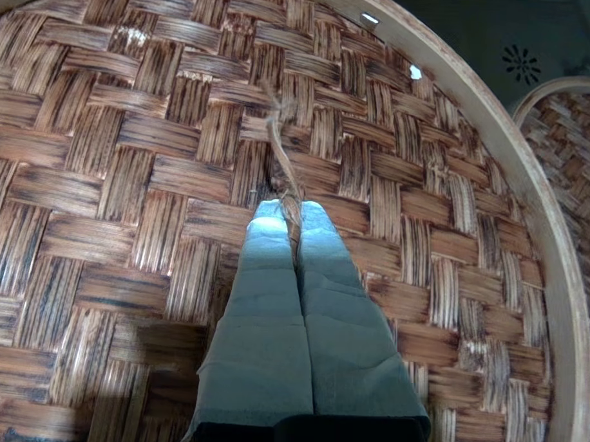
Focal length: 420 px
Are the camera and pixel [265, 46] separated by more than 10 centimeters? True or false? True
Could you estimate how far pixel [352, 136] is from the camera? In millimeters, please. 167 millimeters
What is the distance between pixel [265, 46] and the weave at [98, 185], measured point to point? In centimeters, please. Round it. 9 centimeters
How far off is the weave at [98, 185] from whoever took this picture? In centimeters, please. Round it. 13 centimeters
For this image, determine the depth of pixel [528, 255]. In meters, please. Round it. 0.18 meters
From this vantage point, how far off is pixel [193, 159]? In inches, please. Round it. 5 inches
